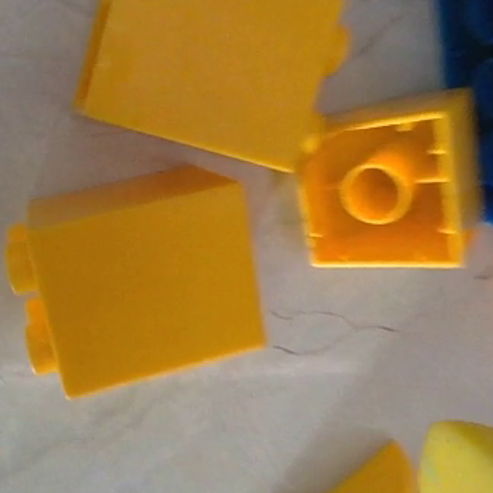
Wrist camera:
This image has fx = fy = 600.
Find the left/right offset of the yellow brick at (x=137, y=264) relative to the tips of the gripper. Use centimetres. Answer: Left 0.5 cm.
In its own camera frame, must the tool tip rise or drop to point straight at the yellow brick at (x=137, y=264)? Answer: Up.
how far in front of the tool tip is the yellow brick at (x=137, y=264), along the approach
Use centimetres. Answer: 2.1 cm.
